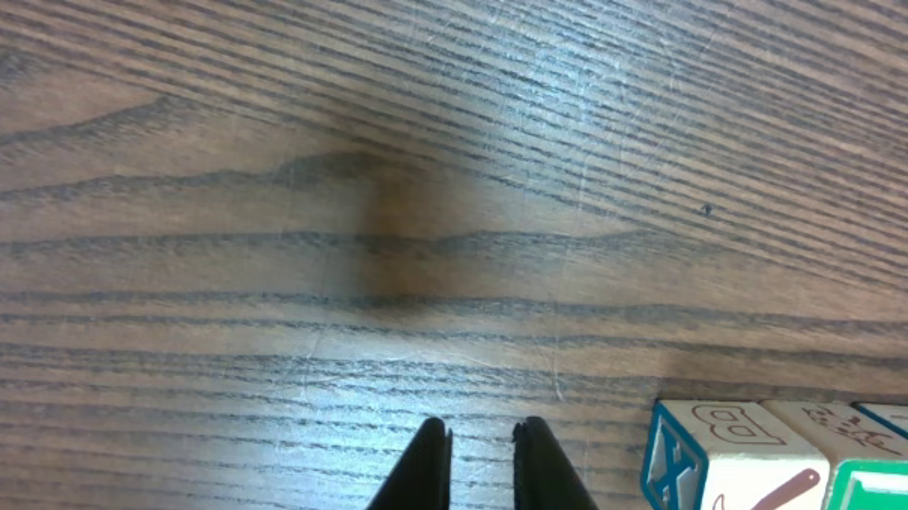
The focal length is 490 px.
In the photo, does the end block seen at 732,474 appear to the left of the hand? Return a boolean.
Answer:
False
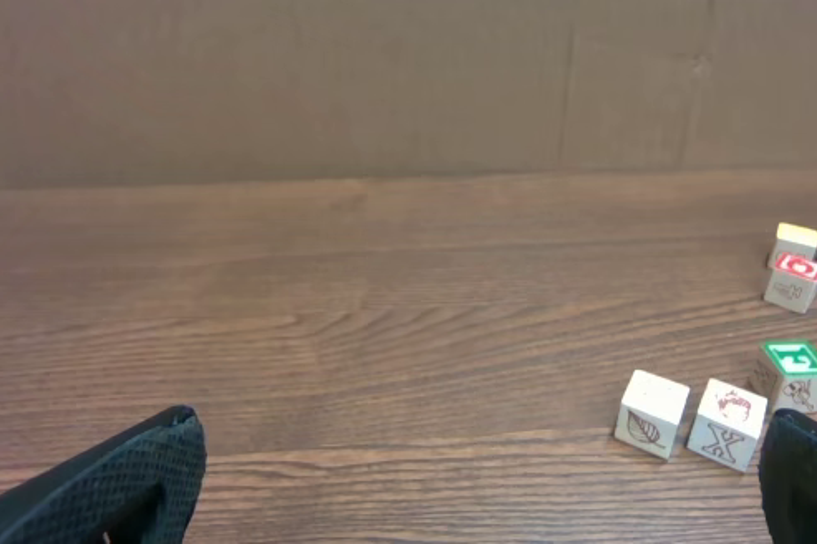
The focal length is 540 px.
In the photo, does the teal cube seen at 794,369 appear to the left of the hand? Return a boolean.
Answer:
False
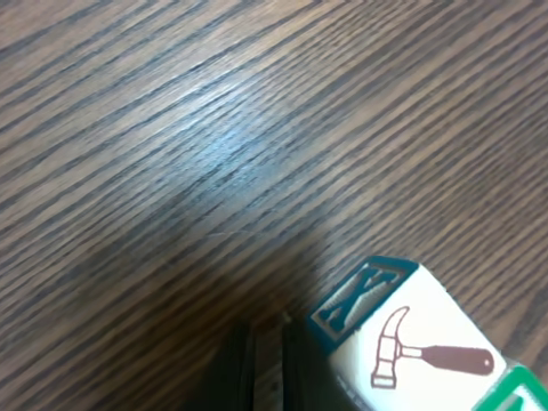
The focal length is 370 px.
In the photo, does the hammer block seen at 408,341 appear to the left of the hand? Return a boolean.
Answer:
False
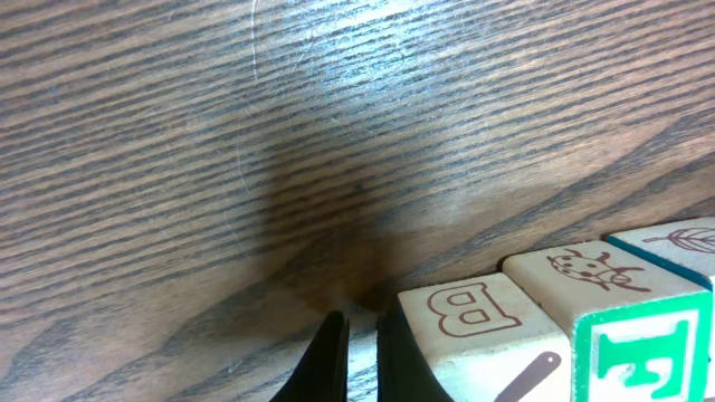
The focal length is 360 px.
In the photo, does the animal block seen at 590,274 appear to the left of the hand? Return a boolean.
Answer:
False
